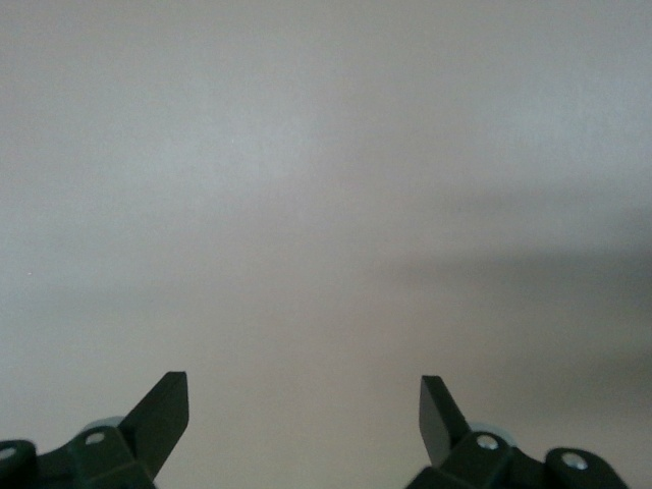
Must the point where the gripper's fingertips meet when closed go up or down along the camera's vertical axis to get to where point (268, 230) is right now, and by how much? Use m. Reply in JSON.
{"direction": "up", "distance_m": 0.088}

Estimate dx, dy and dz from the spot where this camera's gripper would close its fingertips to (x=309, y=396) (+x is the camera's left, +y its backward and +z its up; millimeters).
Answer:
(20, -428, -160)

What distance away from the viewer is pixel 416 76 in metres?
0.50

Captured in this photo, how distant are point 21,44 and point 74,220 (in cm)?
24.5

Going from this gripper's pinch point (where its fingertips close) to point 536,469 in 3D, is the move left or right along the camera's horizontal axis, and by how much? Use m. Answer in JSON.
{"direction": "right", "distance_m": 0.064}

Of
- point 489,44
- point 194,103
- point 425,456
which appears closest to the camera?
point 489,44

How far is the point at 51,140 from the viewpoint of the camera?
55.6 centimetres

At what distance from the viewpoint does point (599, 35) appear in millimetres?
472

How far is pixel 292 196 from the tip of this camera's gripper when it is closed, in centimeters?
40.1

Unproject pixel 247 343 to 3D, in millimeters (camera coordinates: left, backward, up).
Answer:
(122, -586, -141)

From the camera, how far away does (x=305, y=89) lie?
51.3cm

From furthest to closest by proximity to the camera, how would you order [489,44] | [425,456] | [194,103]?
1. [425,456]
2. [194,103]
3. [489,44]

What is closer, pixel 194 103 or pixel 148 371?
pixel 194 103

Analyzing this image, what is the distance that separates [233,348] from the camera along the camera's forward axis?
58.9 centimetres

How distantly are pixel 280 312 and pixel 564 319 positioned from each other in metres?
0.40

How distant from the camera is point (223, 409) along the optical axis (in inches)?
23.97

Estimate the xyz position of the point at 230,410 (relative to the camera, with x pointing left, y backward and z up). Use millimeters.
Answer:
(152, -608, -249)

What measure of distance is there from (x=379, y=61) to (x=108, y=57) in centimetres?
36.4

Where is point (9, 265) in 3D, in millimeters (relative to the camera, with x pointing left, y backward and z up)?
(488, -597, -25)

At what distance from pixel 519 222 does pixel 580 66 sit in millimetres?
201

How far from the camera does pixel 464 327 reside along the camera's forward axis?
552 mm

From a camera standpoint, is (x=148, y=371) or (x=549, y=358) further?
(x=148, y=371)

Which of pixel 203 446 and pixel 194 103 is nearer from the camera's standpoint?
pixel 194 103

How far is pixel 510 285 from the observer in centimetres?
53.6

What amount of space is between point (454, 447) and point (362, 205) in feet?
1.45

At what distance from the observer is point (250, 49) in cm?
51.0

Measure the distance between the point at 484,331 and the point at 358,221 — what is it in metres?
0.23
